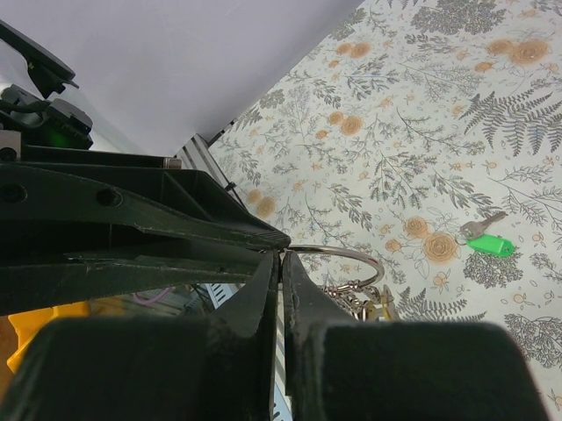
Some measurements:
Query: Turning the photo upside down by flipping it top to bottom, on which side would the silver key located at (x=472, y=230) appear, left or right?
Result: right
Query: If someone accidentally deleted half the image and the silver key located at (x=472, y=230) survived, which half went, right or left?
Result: left
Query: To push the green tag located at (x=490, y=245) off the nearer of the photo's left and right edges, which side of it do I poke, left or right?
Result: left
